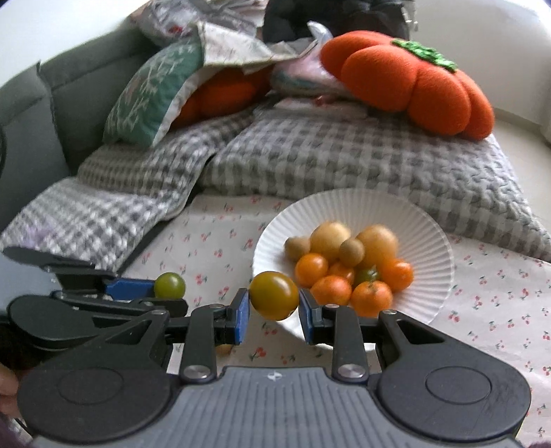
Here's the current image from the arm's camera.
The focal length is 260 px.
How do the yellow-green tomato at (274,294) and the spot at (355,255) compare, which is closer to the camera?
I'd say the yellow-green tomato at (274,294).
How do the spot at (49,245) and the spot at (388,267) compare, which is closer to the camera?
I'd say the spot at (388,267).
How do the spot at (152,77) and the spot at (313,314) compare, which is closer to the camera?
I'd say the spot at (313,314).
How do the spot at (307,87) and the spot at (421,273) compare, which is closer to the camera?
I'd say the spot at (421,273).
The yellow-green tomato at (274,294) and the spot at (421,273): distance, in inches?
Approximately 7.3 inches.
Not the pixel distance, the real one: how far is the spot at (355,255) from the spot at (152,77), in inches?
Estimated: 20.5 inches.
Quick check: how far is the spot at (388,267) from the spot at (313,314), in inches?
That's roughly 6.4 inches.
